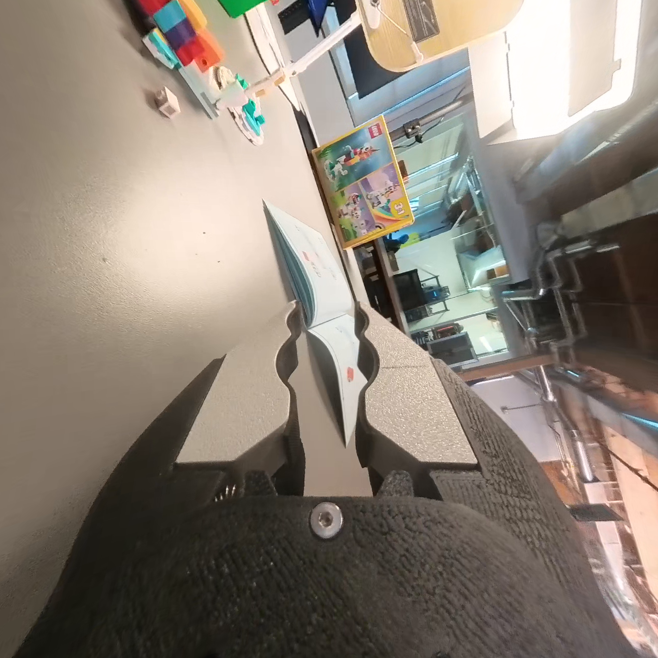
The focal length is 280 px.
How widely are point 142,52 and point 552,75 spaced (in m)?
0.592

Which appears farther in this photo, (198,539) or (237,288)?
(237,288)

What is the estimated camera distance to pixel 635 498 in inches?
170.59

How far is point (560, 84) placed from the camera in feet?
1.372

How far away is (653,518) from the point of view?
4.193 m

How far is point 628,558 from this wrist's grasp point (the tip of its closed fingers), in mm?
7806

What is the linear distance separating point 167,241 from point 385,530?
146 mm

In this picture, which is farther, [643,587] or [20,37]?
[643,587]

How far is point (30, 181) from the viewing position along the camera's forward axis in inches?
3.47

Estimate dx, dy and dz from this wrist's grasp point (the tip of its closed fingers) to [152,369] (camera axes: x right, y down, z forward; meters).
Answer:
(-0.069, 0.029, -0.045)

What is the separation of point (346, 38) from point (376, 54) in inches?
65.02

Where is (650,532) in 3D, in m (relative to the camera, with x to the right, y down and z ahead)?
(4.975, 3.148, 4.265)

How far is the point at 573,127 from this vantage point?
2716 millimetres

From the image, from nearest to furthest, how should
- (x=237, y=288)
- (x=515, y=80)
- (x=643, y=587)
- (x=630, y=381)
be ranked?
(x=237, y=288), (x=515, y=80), (x=630, y=381), (x=643, y=587)

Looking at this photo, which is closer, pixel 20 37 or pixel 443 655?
pixel 443 655

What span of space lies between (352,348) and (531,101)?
2.063 feet

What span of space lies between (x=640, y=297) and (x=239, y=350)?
465.8 centimetres

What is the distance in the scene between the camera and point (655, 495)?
13.272ft

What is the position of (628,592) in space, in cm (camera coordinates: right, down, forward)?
(505.2, 443.4, 465.3)

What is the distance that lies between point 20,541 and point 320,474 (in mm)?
167

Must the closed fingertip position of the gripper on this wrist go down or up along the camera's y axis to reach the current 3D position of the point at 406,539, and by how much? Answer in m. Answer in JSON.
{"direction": "down", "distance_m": 0.050}

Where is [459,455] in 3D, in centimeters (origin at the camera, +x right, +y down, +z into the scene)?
(3.1, 3.0, 6.5)

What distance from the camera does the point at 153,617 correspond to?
0.131ft

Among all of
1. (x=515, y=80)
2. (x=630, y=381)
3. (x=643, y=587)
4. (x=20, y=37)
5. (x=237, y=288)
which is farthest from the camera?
(x=643, y=587)

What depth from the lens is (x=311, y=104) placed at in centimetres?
379.3

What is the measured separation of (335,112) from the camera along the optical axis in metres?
4.112

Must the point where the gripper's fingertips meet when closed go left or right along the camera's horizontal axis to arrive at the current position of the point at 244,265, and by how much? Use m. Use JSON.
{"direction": "left", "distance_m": 0.059}
